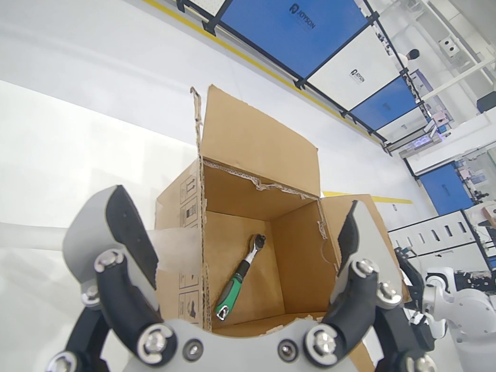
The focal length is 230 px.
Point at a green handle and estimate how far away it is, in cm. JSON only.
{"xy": [229, 289], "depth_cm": 41.5}
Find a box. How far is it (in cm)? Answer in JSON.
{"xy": [259, 154], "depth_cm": 40.3}
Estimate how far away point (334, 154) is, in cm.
290.0
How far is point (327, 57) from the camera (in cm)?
272.4
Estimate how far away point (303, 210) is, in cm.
51.8
